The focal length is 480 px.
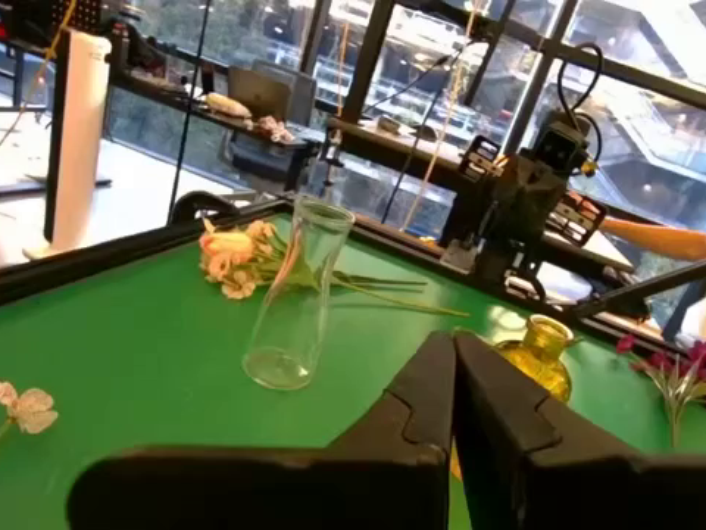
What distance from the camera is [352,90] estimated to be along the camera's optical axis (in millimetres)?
1150

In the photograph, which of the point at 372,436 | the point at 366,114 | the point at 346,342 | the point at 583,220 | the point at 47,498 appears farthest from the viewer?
the point at 366,114

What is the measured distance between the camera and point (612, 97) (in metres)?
2.919

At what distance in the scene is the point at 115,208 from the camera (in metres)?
2.771

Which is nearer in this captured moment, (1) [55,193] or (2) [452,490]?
(2) [452,490]

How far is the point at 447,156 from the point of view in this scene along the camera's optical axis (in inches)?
43.48

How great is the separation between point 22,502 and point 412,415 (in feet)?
0.855

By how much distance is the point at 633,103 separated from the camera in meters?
2.873

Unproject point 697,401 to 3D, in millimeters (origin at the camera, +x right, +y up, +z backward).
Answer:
(458, -181, -585)

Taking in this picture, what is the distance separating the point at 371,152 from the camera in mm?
1156

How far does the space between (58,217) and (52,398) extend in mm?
2214

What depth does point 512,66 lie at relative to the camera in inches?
115.81

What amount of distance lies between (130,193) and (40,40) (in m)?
0.997

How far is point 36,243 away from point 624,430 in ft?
8.708

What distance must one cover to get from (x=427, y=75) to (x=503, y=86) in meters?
0.572

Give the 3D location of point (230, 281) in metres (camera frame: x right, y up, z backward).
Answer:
(-0.121, -0.017, -0.488)

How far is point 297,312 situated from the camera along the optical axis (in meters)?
0.350

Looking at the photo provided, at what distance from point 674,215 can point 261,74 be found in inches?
104.25

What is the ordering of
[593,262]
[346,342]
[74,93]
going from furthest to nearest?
[74,93]
[593,262]
[346,342]

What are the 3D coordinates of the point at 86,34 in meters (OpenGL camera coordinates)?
(-1.034, 0.898, -1.955)

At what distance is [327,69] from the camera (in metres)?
3.208

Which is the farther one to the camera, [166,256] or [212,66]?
[212,66]

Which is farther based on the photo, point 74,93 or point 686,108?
point 686,108
